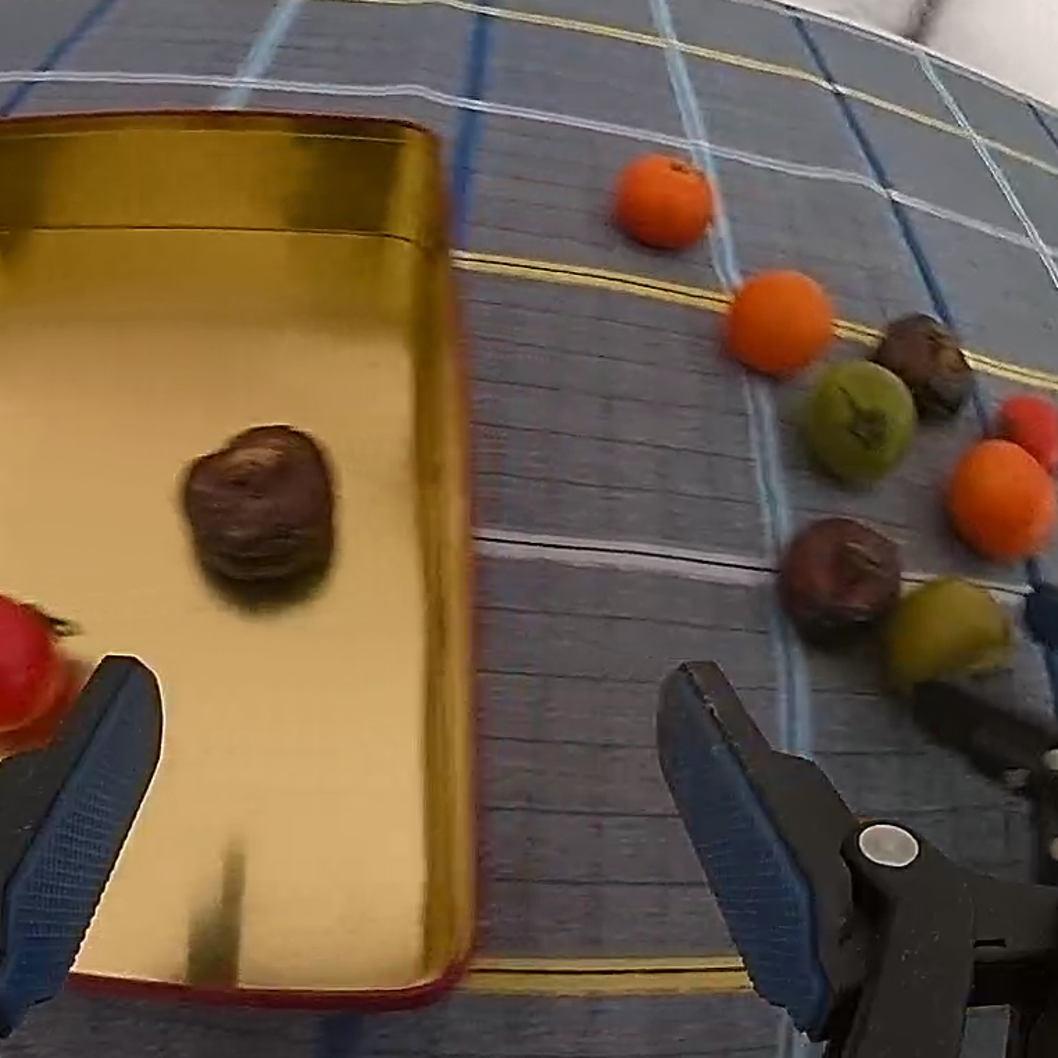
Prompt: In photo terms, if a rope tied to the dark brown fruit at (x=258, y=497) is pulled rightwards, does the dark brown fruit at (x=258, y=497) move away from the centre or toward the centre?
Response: toward the centre

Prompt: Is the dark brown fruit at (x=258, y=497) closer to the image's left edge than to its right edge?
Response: yes

